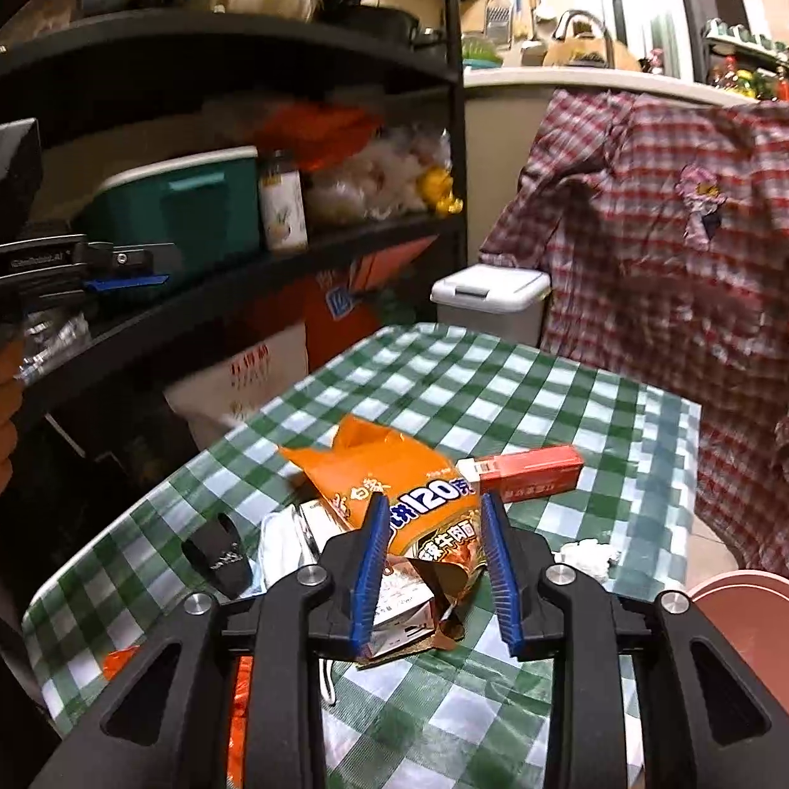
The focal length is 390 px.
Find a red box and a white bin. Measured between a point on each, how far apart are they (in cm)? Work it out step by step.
Red box: pixel (536, 473), depth ≈ 30.0 cm
White bin: pixel (495, 300), depth ≈ 66.2 cm
Gap across the image ≈ 24.7 cm
Depth gap = 66.2 − 30.0 = 36.2 cm
Total distance = √(gap across the image² + depth gap²) = √(24.7² + 36.2²) = 43.8 cm
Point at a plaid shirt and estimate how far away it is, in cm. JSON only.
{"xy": [724, 258], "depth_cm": 46.9}
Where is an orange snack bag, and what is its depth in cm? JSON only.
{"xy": [435, 507], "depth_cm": 23.3}
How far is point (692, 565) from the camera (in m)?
0.546
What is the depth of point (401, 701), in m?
0.179
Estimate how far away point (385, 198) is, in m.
0.732
